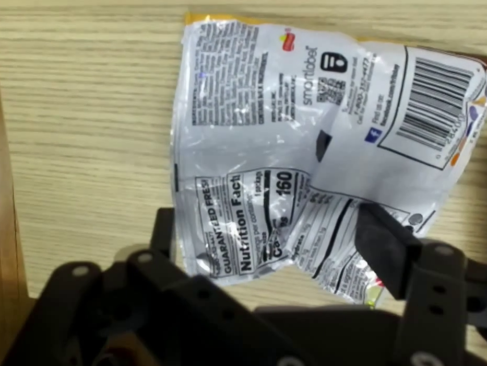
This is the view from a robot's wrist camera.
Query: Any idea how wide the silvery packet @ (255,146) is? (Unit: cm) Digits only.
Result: 12.1
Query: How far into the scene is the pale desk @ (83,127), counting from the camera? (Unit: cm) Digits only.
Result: 19.7
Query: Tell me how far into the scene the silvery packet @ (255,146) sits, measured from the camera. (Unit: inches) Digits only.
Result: 6.3
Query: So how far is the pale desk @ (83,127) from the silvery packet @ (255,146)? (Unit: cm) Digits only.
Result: 9.2
